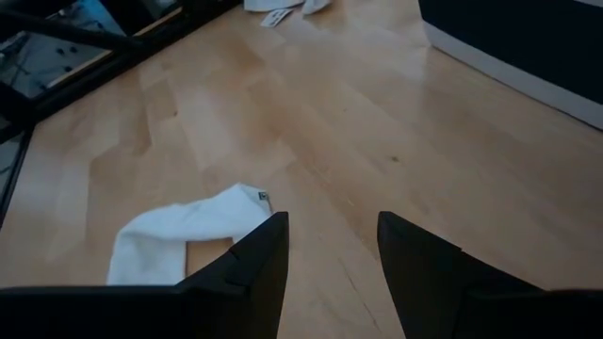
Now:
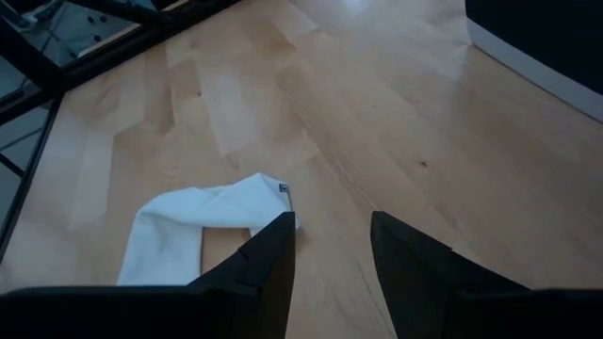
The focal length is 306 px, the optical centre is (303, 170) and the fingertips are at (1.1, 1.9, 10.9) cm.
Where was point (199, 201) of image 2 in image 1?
[180, 216]
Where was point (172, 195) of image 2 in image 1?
[153, 213]
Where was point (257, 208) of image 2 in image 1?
[238, 217]
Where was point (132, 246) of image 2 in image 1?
[114, 268]
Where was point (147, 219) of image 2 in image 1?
[128, 240]
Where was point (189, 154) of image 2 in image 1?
[168, 173]
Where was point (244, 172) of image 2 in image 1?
[223, 184]
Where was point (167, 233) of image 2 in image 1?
[149, 251]
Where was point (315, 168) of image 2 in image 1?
[292, 173]
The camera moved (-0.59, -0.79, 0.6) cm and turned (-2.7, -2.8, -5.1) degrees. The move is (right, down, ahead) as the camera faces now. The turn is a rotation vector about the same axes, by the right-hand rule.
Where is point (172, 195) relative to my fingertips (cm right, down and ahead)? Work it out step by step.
Match in image 1: (153, 213)
Lens distortion: small
Without the rotation = (153, 213) rotated by (2.7, 2.8, 5.1) degrees = (169, 185)
Parallax in y = 185 - 195 = -10 px
Pixels from centre = 185 - 170 = 15 px
Depth = (focal length × move down - pixels from centre × move ahead) / parallax = (306 × (-0.79) - 15 × 0.6) / (-10) = (-241.74 - 9) / (-10) = -250.74 / (-10) = 25.1 cm
Right of the camera = (x - centre x) × depth / focal length = (172 - 303) × 25.1 / 306 = -10.7 cm
Down from the camera = (y - centre y) × depth / focal length = (195 - 170) × 25.1 / 306 = 2.1 cm
From the fingertips = (right, down, depth) - fingertips = (-10.7, 2.1, 25.1) - (1.1, 1.9, 10.9) = (-11.8, 0.2, 14.2) cm
Between the fingers? no
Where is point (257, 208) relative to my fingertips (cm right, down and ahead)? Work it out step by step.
Match in image 1: (238, 217)
Lens distortion: small
Without the rotation = (238, 217) rotated by (2.7, 2.8, 5.1) degrees = (251, 197)
Parallax in y = 197 - 208 = -11 px
Pixels from centre = 197 - 170 = 27 px
Depth = (focal length × move down - pixels from centre × move ahead) / parallax = (306 × (-0.79) - 27 × 0.6) / (-11) = (-241.74 - 16.2) / (-11) = -257.94 / (-11) = 23.4 cm
Right of the camera = (x - centre x) × depth / focal length = (257 - 303) × 23.4 / 306 = -3.5 cm
Down from the camera = (y - centre y) × depth / focal length = (208 - 170) × 23.4 / 306 = 2.9 cm
From the fingertips = (right, down, depth) - fingertips = (-3.5, 2.9, 23.4) - (1.1, 1.9, 10.9) = (-4.6, 1.0, 12.5) cm
Between the fingers? no
